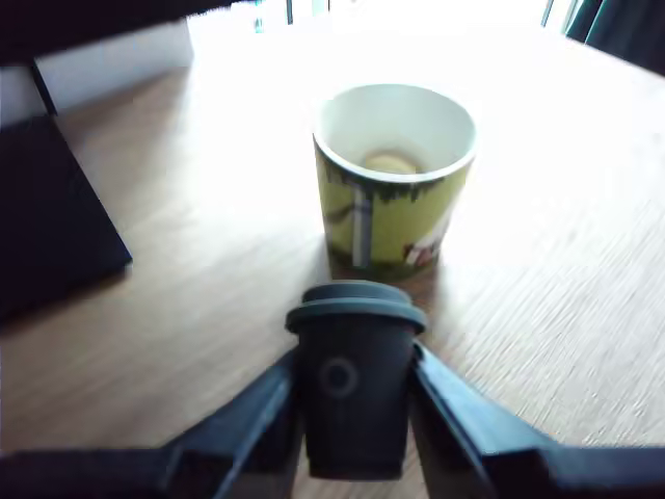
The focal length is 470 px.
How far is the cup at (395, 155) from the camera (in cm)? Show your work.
Actual span ~ 10.6 cm
Edges: (395, 84), (395, 277)
Apparent span = 277 - 84 = 193 px
Depth = focal length * actual span / apparent span = 470 * 10.6 / 193 = 25.8 cm
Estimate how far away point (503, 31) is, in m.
0.472
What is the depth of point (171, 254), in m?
0.282
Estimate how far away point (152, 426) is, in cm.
21.6
